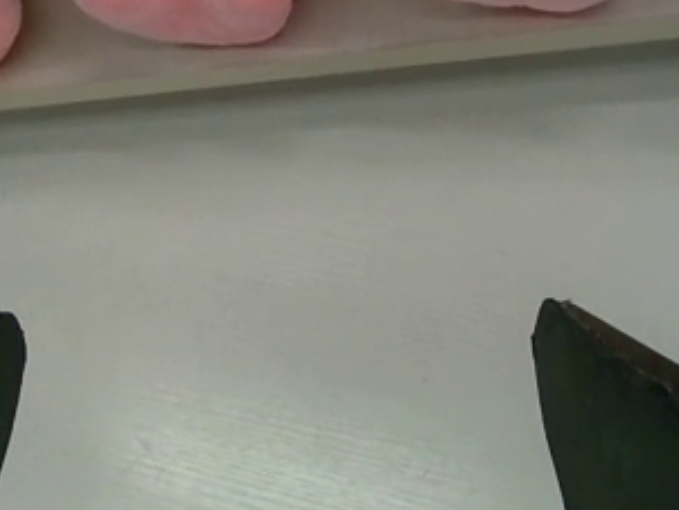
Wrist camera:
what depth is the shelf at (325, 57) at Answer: 39.6 cm
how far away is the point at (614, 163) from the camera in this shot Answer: 40.9 cm
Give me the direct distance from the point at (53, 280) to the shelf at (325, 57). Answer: 19.0 cm
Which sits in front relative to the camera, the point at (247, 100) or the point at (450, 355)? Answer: The point at (450, 355)
